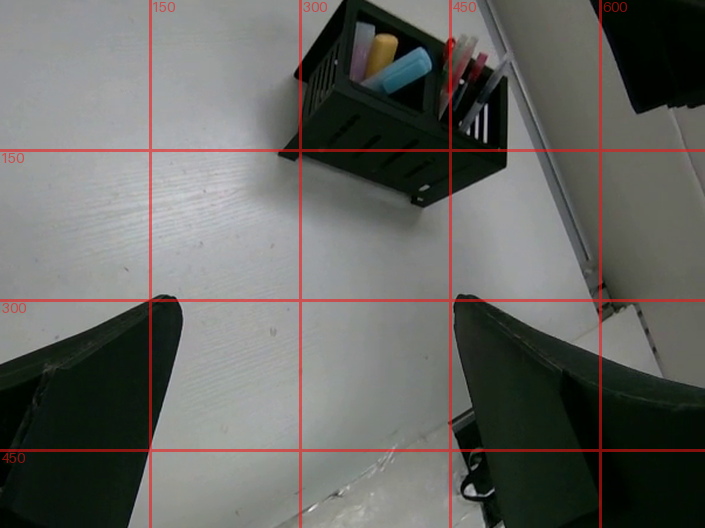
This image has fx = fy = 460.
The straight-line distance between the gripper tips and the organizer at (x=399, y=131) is 0.29m.
